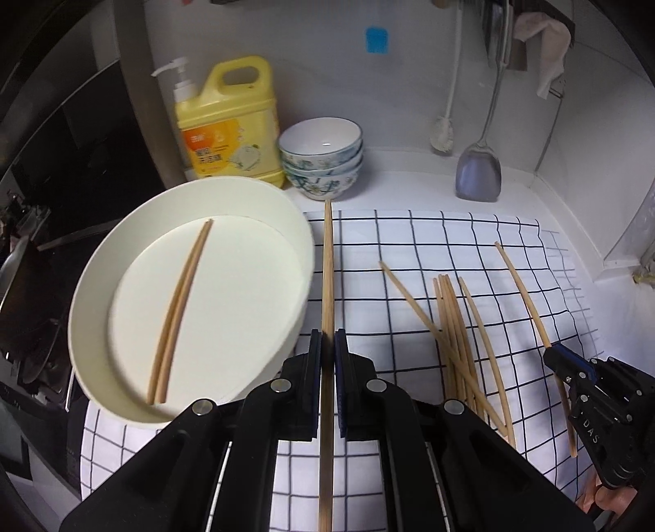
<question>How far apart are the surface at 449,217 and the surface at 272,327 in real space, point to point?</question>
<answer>Approximately 271 mm</answer>
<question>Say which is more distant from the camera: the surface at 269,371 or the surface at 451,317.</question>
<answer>The surface at 451,317</answer>
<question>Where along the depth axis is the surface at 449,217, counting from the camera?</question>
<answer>Approximately 315 mm</answer>
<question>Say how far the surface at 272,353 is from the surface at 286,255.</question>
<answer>Approximately 142 mm</answer>
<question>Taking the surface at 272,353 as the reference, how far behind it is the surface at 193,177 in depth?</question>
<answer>Approximately 255 mm</answer>
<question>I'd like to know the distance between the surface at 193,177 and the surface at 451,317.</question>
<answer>Approximately 480 mm</answer>
